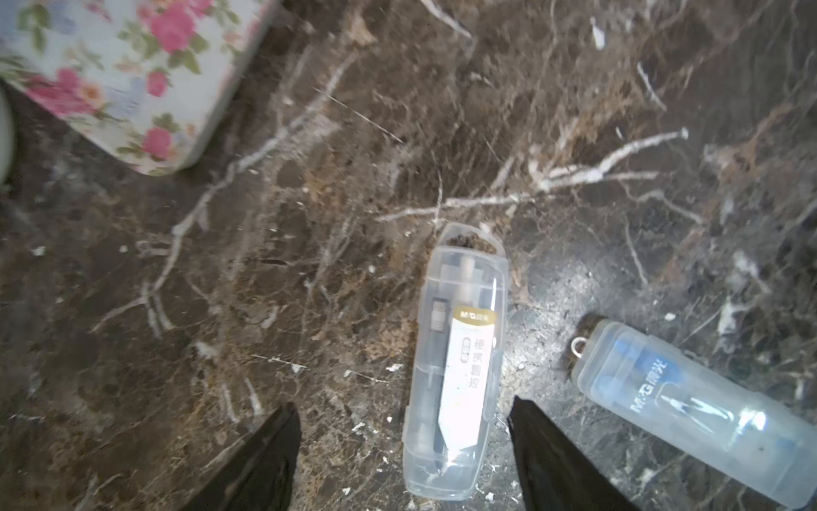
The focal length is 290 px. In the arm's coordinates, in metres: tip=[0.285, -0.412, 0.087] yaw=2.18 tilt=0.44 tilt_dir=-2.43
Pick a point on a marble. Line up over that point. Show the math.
Marble: at (211, 293)
Where the gripper would land: (411, 343)
Error right in the picture ≈ -0.122 m
Error up in the picture ≈ 0.028 m
Picture right, in the arm's axes = (cos(yaw), sin(yaw)) = (cos(2.18), sin(2.18)) = (-0.572, 0.820)
Picture up, in the arm's axes = (-sin(yaw), cos(yaw)) = (-0.820, -0.572)
Move = error right · picture right + error up · picture up = -0.122 · (-0.572, 0.820) + 0.028 · (-0.820, -0.572) = (0.047, -0.116) m
Goal = tip + move = (0.285, -0.412) + (0.047, -0.116) = (0.332, -0.528) m
Length of the move = √(0.047² + (-0.116)²) = 0.125 m
Lined up to begin with (within 0.02 m)? 0.125 ≥ 0.02, so no
